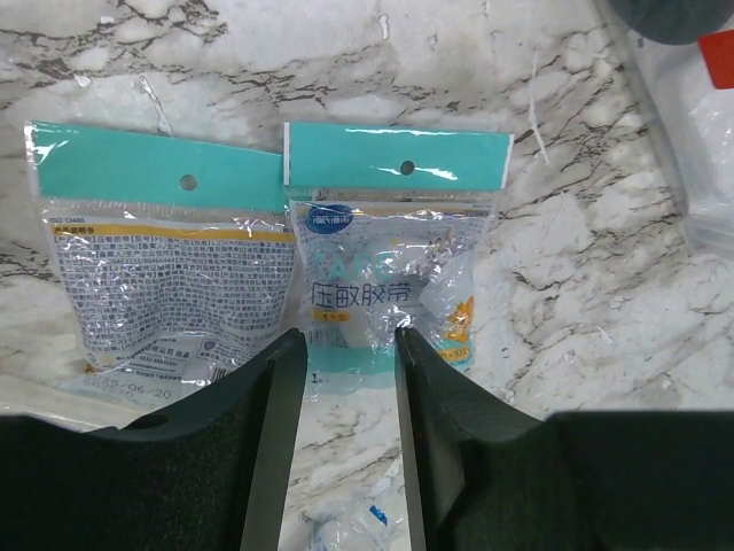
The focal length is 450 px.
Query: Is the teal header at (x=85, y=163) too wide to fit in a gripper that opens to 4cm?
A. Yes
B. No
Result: B
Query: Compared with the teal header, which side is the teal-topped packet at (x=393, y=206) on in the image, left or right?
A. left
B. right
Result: B
